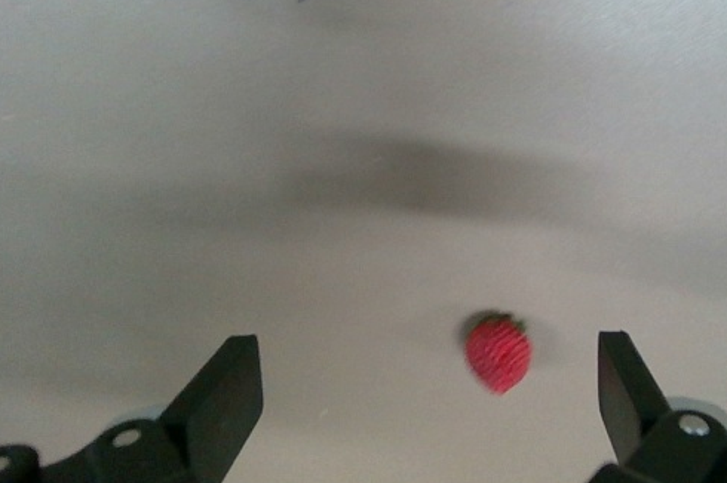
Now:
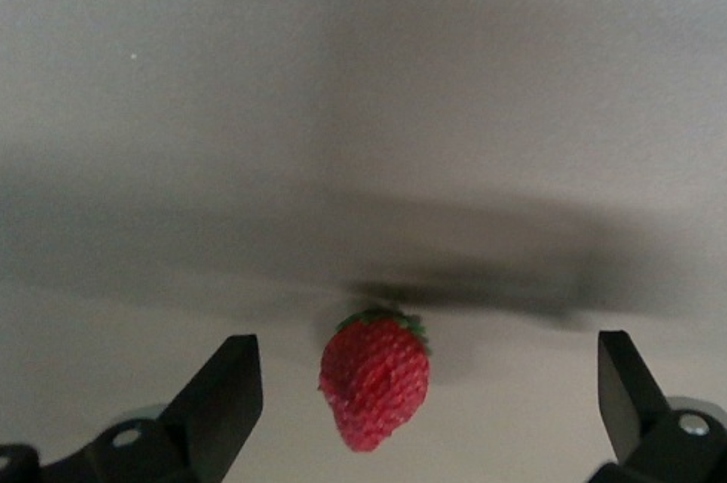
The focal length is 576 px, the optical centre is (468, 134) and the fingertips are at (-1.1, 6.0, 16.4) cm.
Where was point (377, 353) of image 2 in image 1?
[498, 342]
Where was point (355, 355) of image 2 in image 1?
[486, 345]
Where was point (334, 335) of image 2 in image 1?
[471, 332]
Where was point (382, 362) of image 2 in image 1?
[501, 348]
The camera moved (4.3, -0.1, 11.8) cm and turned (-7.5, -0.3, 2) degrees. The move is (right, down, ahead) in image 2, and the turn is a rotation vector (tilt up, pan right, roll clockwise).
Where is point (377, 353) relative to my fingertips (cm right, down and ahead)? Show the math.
Same point in image 1: (498, 342)
Lens distortion: small
Without the rotation = (498, 342) rotated by (7.5, 0.3, -2) degrees = (506, 259)
Parallax in x = 506 - 377 = 129 px
Pixels from centre = 506 - 468 = 38 px
Depth = (focal length * move right - pixels from centre * move ahead) / parallax = (576 * 4.3 - 38 * 11.8) / 129 = (2476.8 - 448.4) / 129 = 2028.4 / 129 = 15.7 cm
Right of the camera = (x - centre x) * depth / focal length = (377 - 468) * 15.7 / 576 = -2.5 cm
Down from the camera = (y - centre y) * depth / focal length = (353 - 134) * 15.7 / 576 = 6.0 cm
From the fingertips = (right, down, depth) - fingertips = (-2.5, 6.0, 15.7) - (-1.1, 6.0, 16.4) = (-1.4, 0.0, -0.7) cm
Between the fingers? yes
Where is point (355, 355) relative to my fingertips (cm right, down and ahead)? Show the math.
Same point in image 1: (486, 345)
Lens distortion: small
Without the rotation = (486, 345) rotated by (7.5, 0.3, -2) degrees = (494, 262)
Parallax in x = 494 - 355 = 139 px
Pixels from centre = 494 - 468 = 26 px
Depth = (focal length * move right - pixels from centre * move ahead) / parallax = (576 * 4.3 - 26 * 11.8) / 139 = (2476.8 - 306.8) / 139 = 2170 / 139 = 15.6 cm
Right of the camera = (x - centre x) * depth / focal length = (355 - 468) * 15.6 / 576 = -3.1 cm
Down from the camera = (y - centre y) * depth / focal length = (355 - 134) * 15.6 / 576 = 6.0 cm
From the fingertips = (right, down, depth) - fingertips = (-3.1, 6.0, 15.6) - (-1.1, 6.0, 16.4) = (-2.0, 0.0, -0.8) cm
Between the fingers? yes
